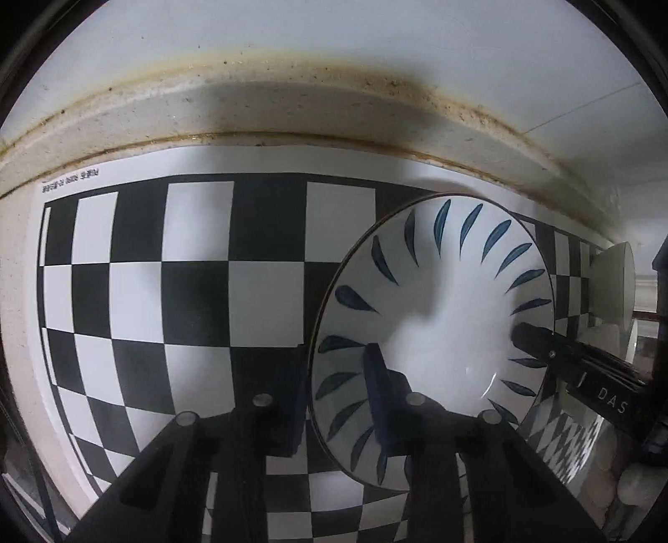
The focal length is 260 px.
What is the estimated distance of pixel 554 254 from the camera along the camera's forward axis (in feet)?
0.668

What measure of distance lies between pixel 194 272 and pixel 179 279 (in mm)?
12

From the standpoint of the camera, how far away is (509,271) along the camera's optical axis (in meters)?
0.141

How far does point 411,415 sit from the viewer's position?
2.59 inches

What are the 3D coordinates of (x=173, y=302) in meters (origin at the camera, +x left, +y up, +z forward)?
(0.103, -0.012, 0.139)

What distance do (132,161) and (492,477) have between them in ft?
0.834

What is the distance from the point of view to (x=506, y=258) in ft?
0.454

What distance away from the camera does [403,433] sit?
2.40 inches

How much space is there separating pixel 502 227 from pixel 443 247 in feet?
0.146

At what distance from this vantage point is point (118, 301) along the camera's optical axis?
0.427 ft

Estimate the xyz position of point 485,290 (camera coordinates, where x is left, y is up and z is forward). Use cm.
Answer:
(-9.9, -0.4, 14.7)

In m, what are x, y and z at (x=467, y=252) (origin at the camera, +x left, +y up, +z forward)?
(-0.079, 0.018, 0.137)

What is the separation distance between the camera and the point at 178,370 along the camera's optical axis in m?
0.139

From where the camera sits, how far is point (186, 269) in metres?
0.141

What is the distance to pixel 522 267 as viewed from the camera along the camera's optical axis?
13.8 cm
